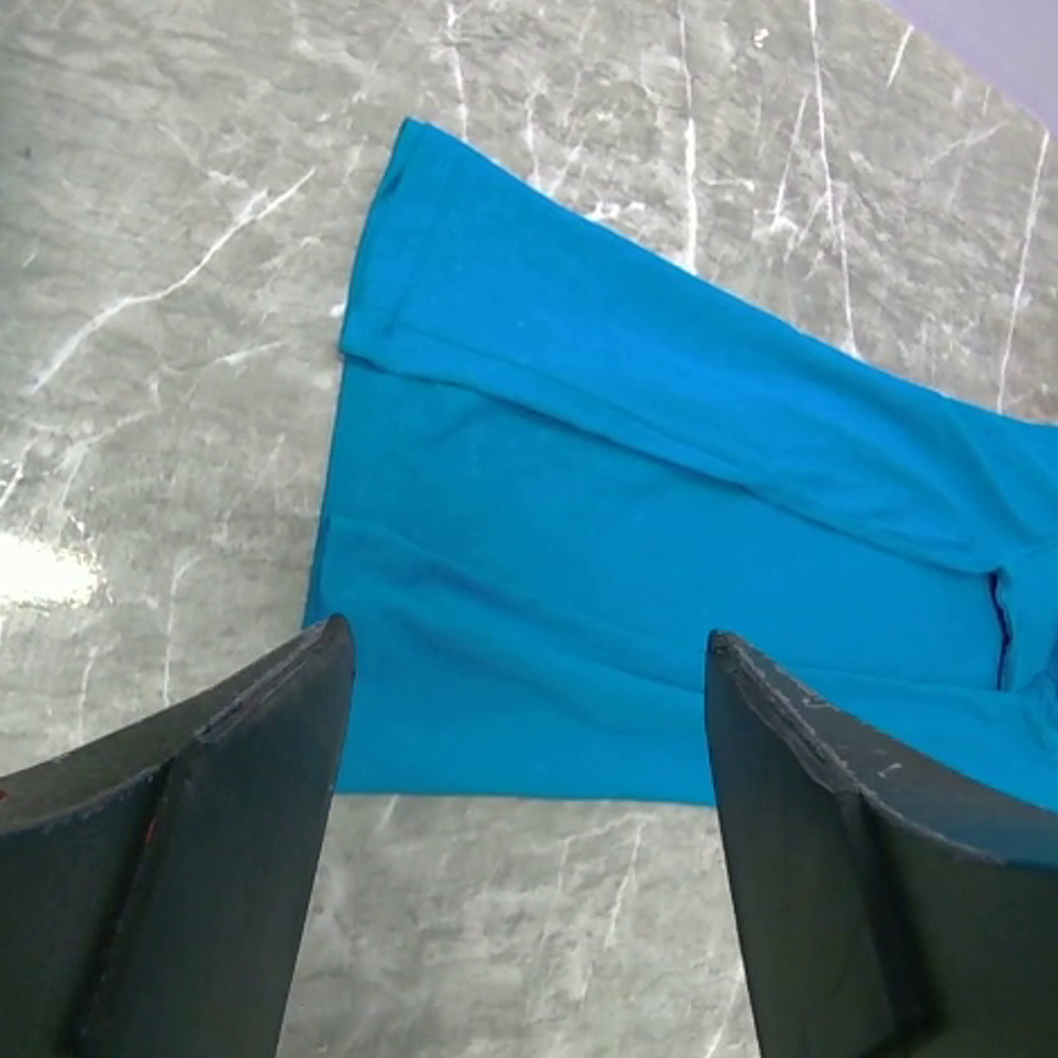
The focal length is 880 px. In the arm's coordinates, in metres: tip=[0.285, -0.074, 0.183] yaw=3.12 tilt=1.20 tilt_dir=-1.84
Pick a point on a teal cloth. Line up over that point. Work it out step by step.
Teal cloth: pixel (597, 462)
Going straight down, the gripper lands at: (271, 698)
Gap right in the picture ≈ 0.123 m
Gap up in the picture ≈ 0.104 m
Picture right, in the arm's axes = (cos(yaw), sin(yaw)) = (cos(3.12), sin(3.12)) = (-1.000, 0.022)
Picture up, in the arm's axes = (-sin(yaw), cos(yaw)) = (-0.022, -1.000)
Move = gap right × picture right + gap up × picture up = 0.123 × (-1.000, 0.022) + 0.104 × (-0.022, -1.000) = (-0.125, -0.101) m
Goal = tip + move = (0.285, -0.074) + (-0.125, -0.101) = (0.160, -0.175) m
Distance to move = √((-0.125)² + (-0.101)²) = 0.161 m
Already lined up (within 0.02 m)? 0.161 ≥ 0.02, so no
